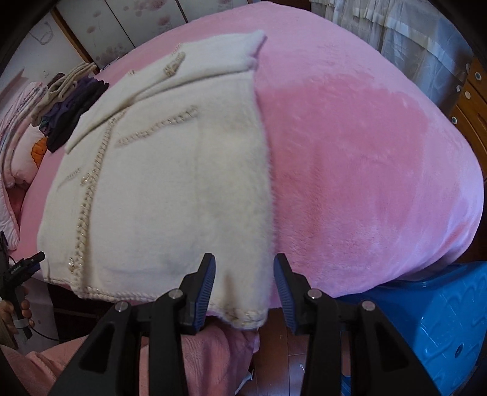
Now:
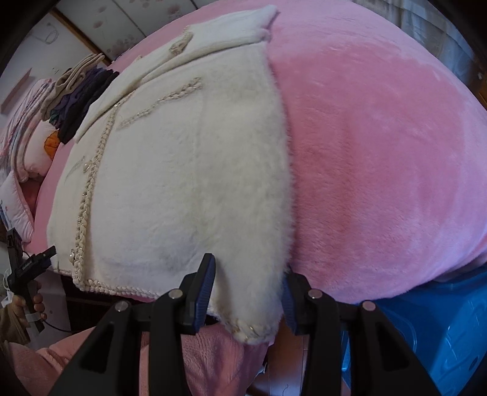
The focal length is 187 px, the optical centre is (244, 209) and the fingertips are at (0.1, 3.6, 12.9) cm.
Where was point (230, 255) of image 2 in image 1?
[226, 257]
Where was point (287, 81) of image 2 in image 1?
[271, 114]
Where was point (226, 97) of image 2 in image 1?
[220, 127]
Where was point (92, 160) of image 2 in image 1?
[90, 174]
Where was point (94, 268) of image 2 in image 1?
[93, 276]
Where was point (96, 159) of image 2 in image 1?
[94, 173]
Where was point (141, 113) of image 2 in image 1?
[140, 133]
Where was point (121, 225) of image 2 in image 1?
[124, 236]
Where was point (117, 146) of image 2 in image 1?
[116, 162]
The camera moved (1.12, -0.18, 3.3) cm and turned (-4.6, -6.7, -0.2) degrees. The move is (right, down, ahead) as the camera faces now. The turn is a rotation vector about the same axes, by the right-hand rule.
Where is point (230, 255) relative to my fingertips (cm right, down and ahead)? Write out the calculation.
Match in image 1: (226, 257)
Lens distortion: small
Without the rotation = (226, 257) rotated by (4.6, 6.7, 0.2) degrees = (248, 241)
Shift in x = 248 - 230 = 18 px
Pixels from centre = 248 - 244 = 4 px
Depth = (focal length * move right - pixels from centre * move ahead) / shift = (187 * 1.12 - 4 * 3.3) / 18 = (209.44 - 13.2) / 18 = 196.24 / 18 = 10.9 cm
Right of the camera = (x - centre x) * depth / focal length = (230 - 244) * 10.9 / 187 = -0.8 cm
Down from the camera = (y - centre y) * depth / focal length = (255 - 209) * 10.9 / 187 = 2.7 cm
Offset = (right, down, depth) - fingertips = (-0.8, 2.7, 10.9) - (0.1, 3.6, 12.9) = (-0.9, -0.9, -2.0) cm
Between the fingers? maybe
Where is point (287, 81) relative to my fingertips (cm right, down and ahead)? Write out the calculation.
Match in image 1: (271, 114)
Lens distortion: too large to triangulate
Estimated depth: about 13.5 cm
Right of the camera: about 3.8 cm
Down from the camera: about -11.4 cm
Offset = (right, down, depth) - fingertips = (3.8, -11.4, 13.5) - (0.1, 3.6, 12.9) = (3.7, -15.0, 0.6) cm
Between the fingers? no
